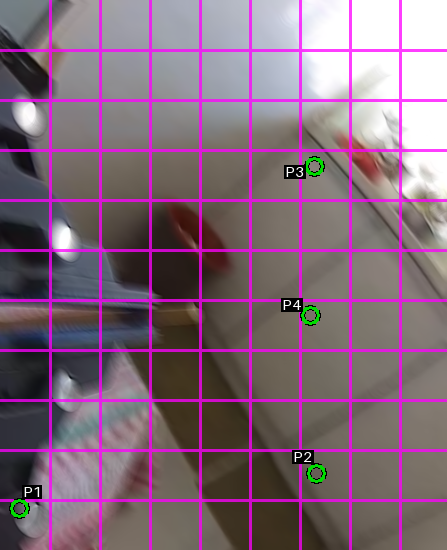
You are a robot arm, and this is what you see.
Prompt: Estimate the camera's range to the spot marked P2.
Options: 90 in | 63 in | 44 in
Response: 44 in

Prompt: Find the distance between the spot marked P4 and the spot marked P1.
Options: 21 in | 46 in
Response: 46 in

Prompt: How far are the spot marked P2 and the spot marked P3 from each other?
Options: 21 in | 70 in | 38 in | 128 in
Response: 38 in

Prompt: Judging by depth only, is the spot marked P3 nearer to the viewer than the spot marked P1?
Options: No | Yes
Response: No

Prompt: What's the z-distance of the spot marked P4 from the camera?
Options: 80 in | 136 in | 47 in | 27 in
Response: 47 in

